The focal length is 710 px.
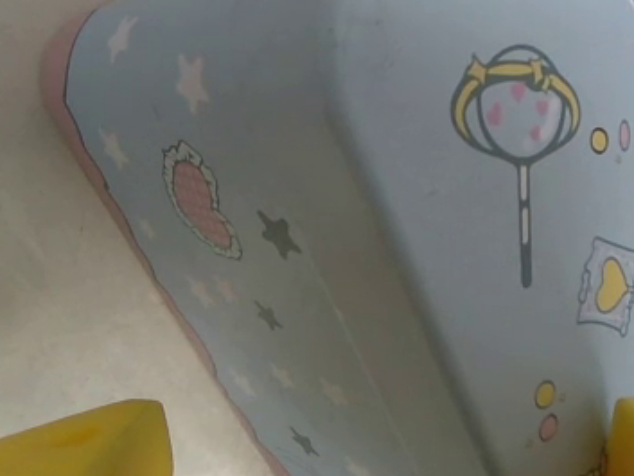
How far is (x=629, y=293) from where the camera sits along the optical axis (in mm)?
90

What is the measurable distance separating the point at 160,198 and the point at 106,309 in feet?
0.116

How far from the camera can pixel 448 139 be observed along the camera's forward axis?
2.52 inches

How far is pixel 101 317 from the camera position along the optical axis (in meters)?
0.126

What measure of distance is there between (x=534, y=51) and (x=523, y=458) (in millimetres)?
44

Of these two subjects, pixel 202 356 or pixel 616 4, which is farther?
pixel 202 356

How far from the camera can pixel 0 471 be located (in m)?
0.076

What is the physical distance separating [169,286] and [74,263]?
1.6 cm

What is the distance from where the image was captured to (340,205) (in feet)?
0.210

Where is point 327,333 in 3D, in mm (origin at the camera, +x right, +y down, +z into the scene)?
(1, 11, 84)

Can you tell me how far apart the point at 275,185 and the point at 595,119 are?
0.127 ft

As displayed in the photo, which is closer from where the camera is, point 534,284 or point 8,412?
point 534,284

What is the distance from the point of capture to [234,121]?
0.228ft

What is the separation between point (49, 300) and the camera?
120 mm

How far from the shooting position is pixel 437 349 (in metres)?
0.068

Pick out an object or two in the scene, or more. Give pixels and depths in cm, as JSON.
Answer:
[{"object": "Cinnamoroll tin", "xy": [536, 97], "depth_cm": 7.2}]

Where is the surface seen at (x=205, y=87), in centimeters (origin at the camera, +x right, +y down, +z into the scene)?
(-1.1, -1.5, 7.1)

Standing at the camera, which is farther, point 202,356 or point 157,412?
point 202,356
